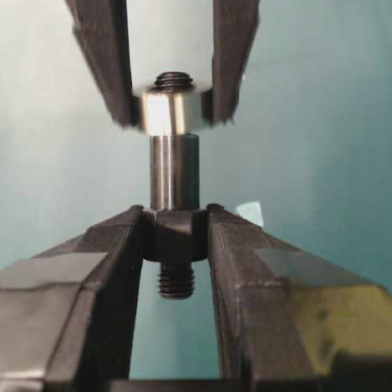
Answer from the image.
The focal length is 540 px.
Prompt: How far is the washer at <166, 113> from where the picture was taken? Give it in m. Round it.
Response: 0.16 m

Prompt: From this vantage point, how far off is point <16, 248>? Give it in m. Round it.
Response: 0.26 m

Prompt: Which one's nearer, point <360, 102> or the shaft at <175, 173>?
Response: The shaft at <175, 173>

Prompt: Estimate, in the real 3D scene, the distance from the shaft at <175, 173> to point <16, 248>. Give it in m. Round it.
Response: 0.14 m

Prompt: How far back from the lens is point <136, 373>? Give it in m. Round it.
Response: 0.23 m

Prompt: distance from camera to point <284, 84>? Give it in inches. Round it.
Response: 11 in

